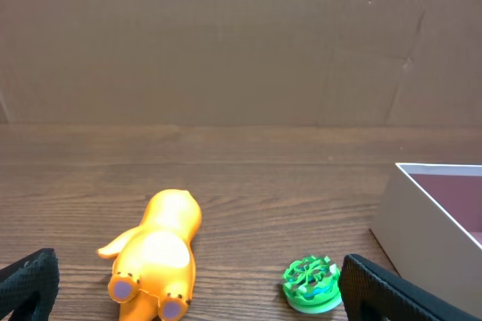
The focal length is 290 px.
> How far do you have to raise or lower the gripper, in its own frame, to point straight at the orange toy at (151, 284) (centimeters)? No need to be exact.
down 11
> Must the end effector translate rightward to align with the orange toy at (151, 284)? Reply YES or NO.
NO
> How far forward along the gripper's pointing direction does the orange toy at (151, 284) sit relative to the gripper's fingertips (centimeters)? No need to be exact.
8
